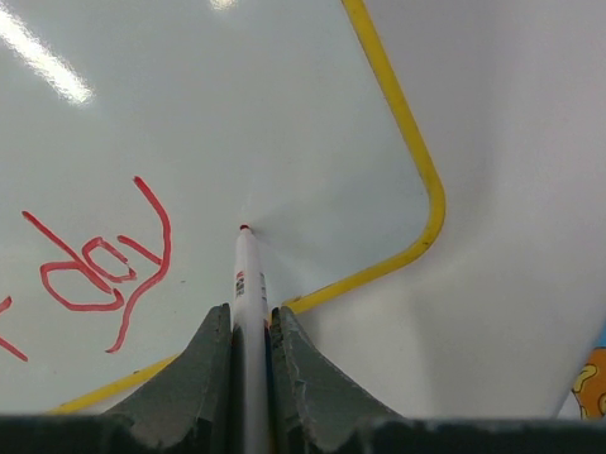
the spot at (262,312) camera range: 14.4 cm
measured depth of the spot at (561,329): 20.9 cm
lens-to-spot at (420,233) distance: 22.9 cm
